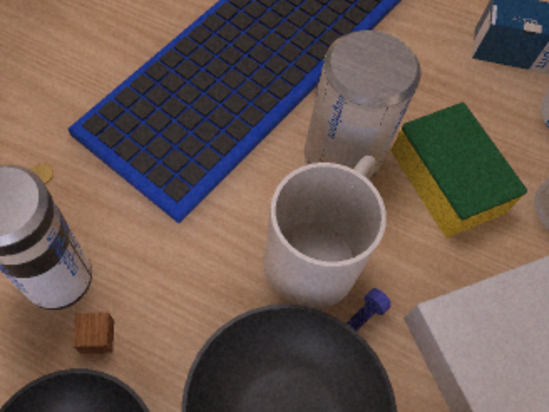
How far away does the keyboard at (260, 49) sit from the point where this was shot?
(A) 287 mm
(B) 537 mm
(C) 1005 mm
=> B
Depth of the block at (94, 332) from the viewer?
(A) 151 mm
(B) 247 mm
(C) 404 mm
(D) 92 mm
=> C
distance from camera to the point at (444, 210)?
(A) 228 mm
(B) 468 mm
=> B
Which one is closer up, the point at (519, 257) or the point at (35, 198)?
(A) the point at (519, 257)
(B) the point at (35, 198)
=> B
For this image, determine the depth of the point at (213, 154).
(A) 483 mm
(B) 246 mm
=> A
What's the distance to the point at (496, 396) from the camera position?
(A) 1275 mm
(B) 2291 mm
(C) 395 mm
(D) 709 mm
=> C
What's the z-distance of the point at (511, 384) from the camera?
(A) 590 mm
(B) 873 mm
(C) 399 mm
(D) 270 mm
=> C
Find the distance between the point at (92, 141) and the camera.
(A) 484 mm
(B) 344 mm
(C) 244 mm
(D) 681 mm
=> A
